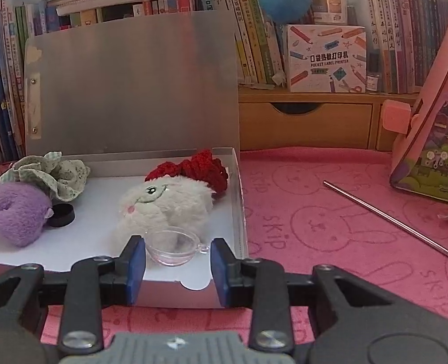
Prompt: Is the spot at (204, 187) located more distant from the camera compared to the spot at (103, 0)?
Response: no

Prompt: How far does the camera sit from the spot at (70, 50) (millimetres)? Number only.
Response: 408

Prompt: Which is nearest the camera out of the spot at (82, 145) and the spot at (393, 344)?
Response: spot at (393, 344)

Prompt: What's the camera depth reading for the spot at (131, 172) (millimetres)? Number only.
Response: 416

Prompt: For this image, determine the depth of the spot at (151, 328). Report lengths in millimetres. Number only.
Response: 214

